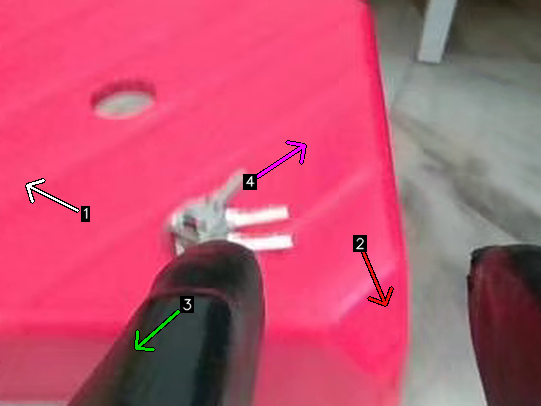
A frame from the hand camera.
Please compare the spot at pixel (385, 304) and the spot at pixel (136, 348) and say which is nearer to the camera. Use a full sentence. When the spot at pixel (385, 304) and the spot at pixel (136, 348) are compared by distance to the camera, the closer is the spot at pixel (136, 348).
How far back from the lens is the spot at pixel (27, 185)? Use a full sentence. Measured from the camera, the spot at pixel (27, 185) is 30.8 centimeters away.
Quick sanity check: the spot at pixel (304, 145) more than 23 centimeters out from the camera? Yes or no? Yes.
